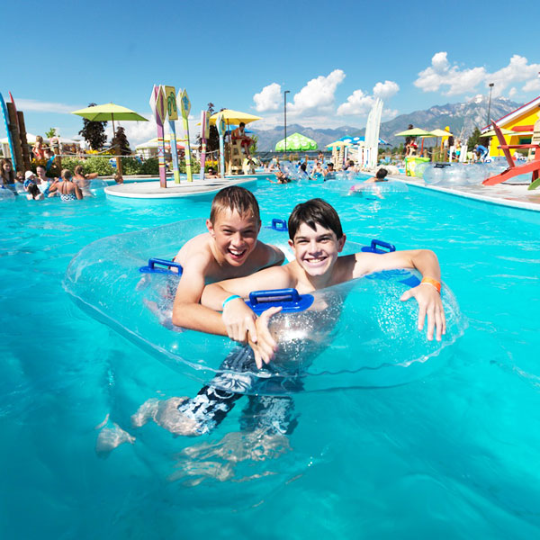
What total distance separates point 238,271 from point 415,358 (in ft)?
3.96

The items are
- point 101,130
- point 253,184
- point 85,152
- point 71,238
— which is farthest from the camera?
point 101,130

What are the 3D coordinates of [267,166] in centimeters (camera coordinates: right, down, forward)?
(-16, -742, 2703)

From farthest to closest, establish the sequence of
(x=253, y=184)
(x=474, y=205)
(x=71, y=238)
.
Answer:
(x=253, y=184)
(x=474, y=205)
(x=71, y=238)

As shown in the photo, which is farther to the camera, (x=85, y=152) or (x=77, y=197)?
(x=85, y=152)

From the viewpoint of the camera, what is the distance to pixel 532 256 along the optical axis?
5348mm

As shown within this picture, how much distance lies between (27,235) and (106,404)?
6.34 meters

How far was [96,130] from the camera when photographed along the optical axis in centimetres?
3250

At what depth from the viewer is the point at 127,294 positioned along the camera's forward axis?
106 inches

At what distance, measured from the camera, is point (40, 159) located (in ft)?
48.9

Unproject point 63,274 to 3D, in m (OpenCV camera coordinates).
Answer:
(-2.76, 0.07, 5.06)

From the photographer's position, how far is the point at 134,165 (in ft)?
63.4

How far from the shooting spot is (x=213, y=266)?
7.68 ft

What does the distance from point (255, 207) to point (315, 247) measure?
440 millimetres

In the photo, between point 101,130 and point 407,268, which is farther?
point 101,130

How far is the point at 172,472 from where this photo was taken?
5.89 ft

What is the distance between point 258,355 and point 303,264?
2.02 ft

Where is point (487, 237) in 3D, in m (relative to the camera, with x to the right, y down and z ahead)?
(3.83, -0.58, 6.68)

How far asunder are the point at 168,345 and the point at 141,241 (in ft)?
6.90

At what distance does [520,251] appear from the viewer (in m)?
5.67

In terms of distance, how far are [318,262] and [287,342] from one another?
484 millimetres

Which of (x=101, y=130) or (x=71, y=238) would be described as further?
(x=101, y=130)

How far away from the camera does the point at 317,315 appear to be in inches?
75.0
